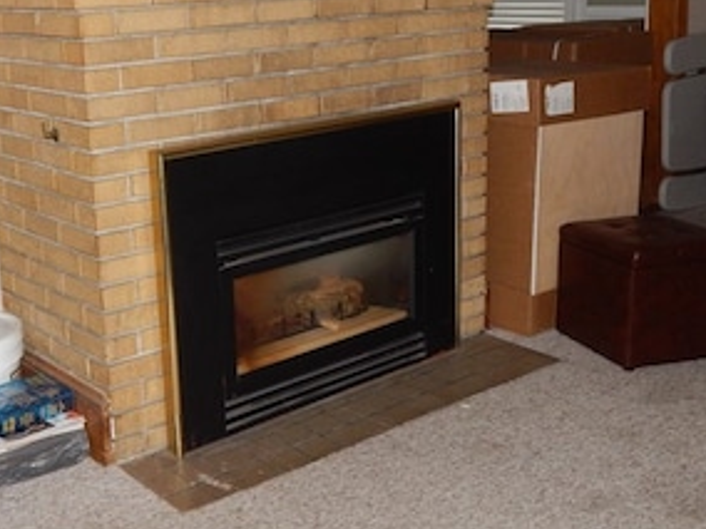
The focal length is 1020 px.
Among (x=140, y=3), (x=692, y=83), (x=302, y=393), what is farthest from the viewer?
(x=692, y=83)

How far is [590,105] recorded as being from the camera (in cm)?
378

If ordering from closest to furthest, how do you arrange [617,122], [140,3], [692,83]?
[140,3] < [617,122] < [692,83]

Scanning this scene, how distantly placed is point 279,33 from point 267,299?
0.81 meters

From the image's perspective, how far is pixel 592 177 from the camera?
12.7ft

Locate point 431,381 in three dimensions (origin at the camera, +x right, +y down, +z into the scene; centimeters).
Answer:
(25, 38, 341)

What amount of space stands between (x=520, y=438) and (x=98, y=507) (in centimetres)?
121

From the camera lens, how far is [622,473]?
2853mm

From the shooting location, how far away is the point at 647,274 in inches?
135

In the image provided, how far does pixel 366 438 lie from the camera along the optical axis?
9.89 feet

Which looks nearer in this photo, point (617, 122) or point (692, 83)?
point (617, 122)

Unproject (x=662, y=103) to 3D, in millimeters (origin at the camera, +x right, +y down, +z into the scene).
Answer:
(1576, -835, 5378)

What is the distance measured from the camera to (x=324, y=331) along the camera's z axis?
331 cm

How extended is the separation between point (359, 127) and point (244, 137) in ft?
1.44

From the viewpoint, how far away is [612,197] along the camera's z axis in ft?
13.0

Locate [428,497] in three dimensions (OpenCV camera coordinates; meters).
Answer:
(0.19, 0.60, 2.71)

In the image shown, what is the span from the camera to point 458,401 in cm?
327

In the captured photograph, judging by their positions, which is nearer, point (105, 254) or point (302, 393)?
point (105, 254)

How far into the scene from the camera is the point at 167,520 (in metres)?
2.58

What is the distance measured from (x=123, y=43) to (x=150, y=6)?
0.13 meters

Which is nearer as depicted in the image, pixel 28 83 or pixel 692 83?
pixel 28 83

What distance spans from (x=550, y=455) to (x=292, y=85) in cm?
129

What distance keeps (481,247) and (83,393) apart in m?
1.56
